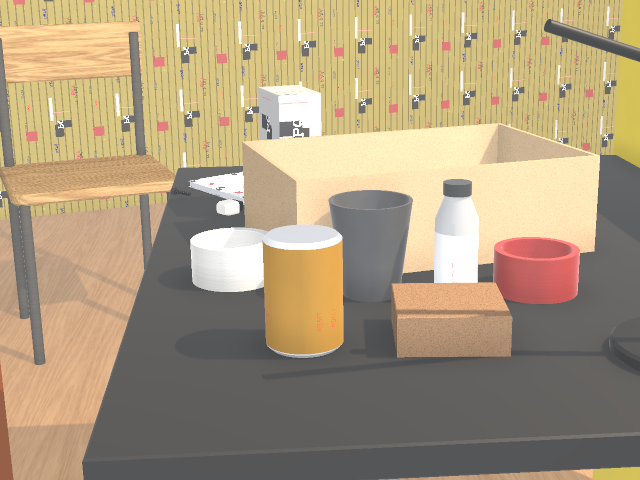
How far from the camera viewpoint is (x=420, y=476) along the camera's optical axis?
773 millimetres

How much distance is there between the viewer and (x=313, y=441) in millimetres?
771

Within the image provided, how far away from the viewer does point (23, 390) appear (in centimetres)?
249.8

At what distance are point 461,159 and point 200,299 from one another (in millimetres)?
512

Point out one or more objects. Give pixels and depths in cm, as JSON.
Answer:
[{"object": "plug", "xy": [229, 207], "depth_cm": 143.6}]

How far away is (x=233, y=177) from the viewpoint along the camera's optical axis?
1.65 m

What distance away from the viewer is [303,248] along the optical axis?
35.37 inches

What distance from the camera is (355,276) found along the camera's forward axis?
3.511ft

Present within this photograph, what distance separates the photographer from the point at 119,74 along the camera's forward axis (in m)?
2.93

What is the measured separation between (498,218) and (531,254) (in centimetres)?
7.6

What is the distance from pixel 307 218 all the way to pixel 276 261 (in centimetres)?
21.4

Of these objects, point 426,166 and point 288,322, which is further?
point 426,166

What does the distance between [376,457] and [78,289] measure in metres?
2.62

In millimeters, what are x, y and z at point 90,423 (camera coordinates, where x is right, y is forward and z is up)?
(-527, 2316, -422)

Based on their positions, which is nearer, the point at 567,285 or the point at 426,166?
the point at 567,285

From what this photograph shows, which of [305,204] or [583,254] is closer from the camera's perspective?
[305,204]

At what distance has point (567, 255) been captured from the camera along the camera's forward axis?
1064 millimetres

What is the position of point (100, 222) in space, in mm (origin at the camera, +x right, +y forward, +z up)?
(-886, 4066, 71)
